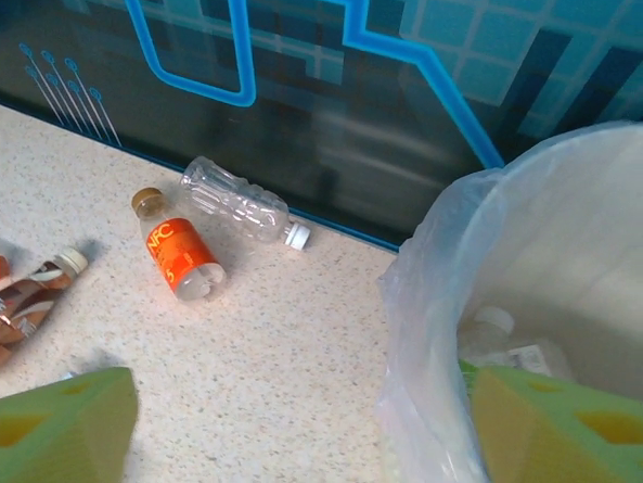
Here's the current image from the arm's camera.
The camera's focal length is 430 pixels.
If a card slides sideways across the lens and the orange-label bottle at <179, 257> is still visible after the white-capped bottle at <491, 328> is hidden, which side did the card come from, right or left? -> right
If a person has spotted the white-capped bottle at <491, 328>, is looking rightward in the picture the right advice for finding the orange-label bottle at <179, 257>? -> no
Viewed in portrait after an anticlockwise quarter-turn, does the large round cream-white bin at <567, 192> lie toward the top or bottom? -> top
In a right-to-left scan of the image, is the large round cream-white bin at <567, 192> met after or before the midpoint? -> before
